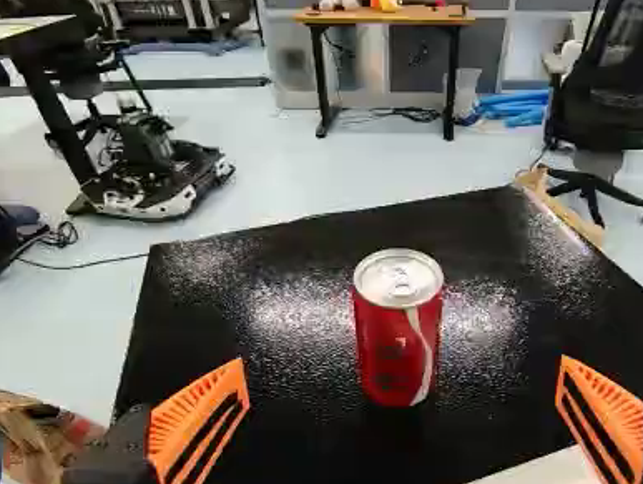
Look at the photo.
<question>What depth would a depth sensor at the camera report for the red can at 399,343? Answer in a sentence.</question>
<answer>It's 23 centimetres away.</answer>
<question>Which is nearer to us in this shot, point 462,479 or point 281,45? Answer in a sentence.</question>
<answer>Point 462,479 is the nearer one.</answer>
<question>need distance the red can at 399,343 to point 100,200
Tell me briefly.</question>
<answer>~215 centimetres</answer>
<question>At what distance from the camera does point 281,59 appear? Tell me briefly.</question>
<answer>Close to 317 centimetres.</answer>
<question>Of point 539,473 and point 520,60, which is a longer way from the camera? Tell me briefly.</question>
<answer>Point 520,60.</answer>
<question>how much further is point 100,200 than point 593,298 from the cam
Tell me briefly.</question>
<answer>by 176 centimetres</answer>
